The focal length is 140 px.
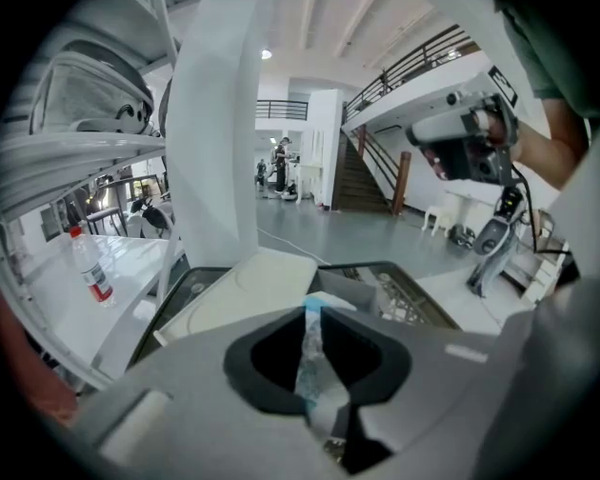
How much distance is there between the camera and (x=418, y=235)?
1.786m

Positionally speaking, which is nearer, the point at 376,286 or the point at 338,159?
the point at 376,286

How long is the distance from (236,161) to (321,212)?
224.6cm

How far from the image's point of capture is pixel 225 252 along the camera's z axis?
45.7cm

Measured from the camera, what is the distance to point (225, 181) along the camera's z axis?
35.6 centimetres

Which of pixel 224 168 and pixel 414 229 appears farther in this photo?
pixel 414 229

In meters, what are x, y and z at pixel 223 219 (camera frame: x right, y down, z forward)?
(-0.233, -0.061, 0.405)

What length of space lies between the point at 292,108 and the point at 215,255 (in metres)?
6.055

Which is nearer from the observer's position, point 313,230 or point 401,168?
point 313,230

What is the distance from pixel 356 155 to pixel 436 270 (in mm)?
3806

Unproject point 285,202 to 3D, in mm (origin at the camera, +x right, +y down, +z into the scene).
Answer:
(-334, -847, 3145)

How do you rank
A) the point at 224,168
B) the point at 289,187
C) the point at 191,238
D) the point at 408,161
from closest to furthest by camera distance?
the point at 224,168, the point at 191,238, the point at 408,161, the point at 289,187

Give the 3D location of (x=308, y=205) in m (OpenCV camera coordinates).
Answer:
(0.172, -0.744, 2.994)

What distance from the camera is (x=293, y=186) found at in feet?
11.876

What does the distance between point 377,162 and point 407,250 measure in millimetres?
2997

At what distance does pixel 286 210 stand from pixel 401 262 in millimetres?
2032

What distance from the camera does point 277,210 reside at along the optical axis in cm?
252.5

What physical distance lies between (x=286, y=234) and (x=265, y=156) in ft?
13.970

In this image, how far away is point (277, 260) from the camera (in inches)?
12.32

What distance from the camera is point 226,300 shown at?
20.7 cm

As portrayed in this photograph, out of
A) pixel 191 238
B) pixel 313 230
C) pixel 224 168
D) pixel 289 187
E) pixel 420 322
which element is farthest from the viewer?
pixel 289 187

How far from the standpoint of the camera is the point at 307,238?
1602 mm

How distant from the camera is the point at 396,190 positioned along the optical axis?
252.4 centimetres
